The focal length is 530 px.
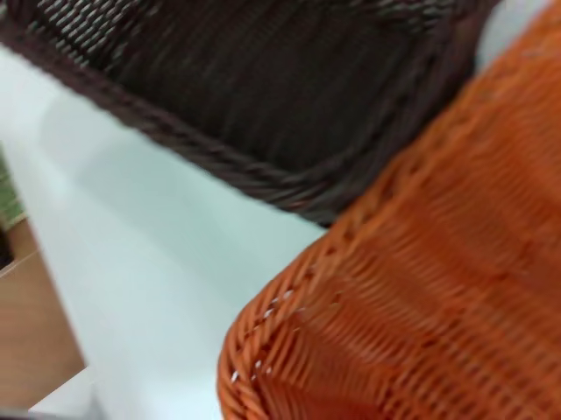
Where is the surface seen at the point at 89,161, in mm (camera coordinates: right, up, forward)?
(-170, 43, 462)

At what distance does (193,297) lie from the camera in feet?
1.241

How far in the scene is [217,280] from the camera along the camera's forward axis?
37.7 cm

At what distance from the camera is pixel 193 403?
1.134 feet

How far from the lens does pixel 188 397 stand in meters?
0.349

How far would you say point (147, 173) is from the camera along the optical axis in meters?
0.438

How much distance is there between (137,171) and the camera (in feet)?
1.452

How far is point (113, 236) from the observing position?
421 millimetres

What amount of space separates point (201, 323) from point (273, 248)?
0.072 m

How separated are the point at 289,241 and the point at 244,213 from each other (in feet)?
0.145

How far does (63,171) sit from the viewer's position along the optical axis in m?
0.466

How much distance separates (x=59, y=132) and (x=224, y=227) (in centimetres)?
20.5

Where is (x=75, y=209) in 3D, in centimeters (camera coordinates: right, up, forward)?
(-17.5, 0.1, 44.4)

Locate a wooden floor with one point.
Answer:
[25, 350]

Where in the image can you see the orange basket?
(421, 307)

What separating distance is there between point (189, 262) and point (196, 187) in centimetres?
6.3
